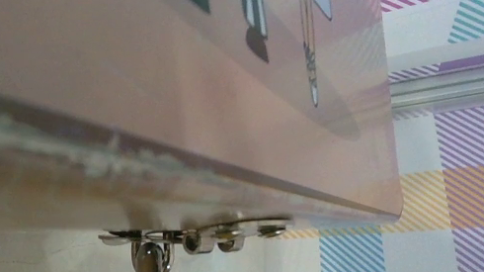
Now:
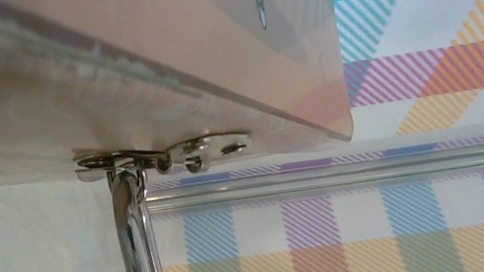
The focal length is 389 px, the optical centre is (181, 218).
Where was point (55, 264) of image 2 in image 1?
hidden
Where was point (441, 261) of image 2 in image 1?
out of view
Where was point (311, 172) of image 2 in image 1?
out of view
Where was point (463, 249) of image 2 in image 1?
out of view
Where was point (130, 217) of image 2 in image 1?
moved
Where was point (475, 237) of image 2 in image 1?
out of view
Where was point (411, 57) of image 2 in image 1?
out of view
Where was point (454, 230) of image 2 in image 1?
out of view
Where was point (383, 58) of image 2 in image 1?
out of view
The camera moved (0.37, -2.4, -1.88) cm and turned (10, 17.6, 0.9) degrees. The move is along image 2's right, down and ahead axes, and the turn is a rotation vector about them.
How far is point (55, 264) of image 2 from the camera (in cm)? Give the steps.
In image 1: hidden, so can't triangulate
Depth by eye ≈ 29.6 cm
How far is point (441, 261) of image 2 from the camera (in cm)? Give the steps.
In image 1: out of view, so can't triangulate
Depth by eye ≈ 62.6 cm
